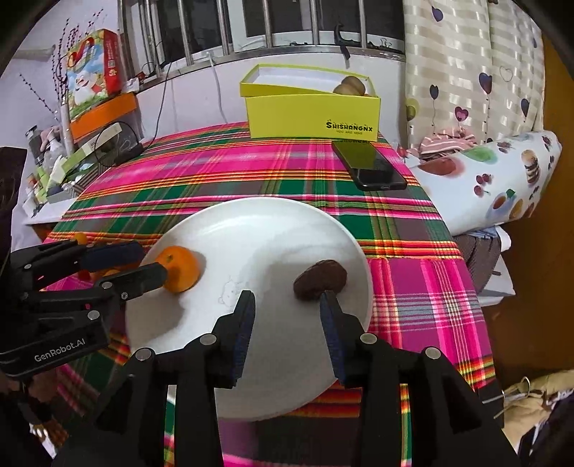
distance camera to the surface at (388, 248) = 19.6cm
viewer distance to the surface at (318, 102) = 35.6cm
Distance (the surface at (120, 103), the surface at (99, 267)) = 75.8cm
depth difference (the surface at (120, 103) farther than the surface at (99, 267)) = 36.6cm
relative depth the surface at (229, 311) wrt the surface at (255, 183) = -13.7cm
